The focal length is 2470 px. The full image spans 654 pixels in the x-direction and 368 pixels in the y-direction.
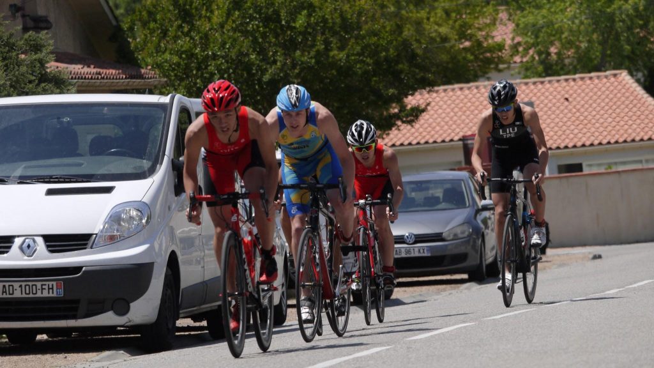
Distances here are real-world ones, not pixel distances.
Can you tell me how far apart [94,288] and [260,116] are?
8.57 feet

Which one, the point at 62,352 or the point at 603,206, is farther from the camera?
the point at 603,206

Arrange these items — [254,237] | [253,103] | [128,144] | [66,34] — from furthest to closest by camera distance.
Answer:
[66,34], [253,103], [128,144], [254,237]

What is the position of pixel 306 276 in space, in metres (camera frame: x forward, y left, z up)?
(18.42, 0.15, -0.69)

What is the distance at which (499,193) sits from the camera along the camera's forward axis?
23.7 m

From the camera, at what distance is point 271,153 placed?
17578 millimetres

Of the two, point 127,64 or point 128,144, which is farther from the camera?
point 127,64

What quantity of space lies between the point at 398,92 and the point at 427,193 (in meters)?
15.7

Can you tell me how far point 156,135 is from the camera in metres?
21.8

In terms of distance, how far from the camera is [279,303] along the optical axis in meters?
26.1

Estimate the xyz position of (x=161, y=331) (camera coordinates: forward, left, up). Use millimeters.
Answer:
(20469, 1366, -1223)

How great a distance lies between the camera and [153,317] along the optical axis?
2002 centimetres

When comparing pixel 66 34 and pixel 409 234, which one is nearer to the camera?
pixel 409 234

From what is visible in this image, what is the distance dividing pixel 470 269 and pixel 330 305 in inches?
674

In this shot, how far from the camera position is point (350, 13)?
52656 mm

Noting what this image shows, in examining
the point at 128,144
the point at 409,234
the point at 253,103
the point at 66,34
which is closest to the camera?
the point at 128,144

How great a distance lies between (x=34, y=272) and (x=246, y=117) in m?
2.88

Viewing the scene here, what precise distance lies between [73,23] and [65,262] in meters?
49.3

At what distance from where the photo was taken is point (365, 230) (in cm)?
2192

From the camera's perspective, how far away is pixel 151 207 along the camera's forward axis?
20.1 meters

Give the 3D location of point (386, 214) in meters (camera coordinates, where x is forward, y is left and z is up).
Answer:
(23.67, -0.57, -0.29)

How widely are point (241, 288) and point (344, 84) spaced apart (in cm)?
3494

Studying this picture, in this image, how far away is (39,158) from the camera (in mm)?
21562
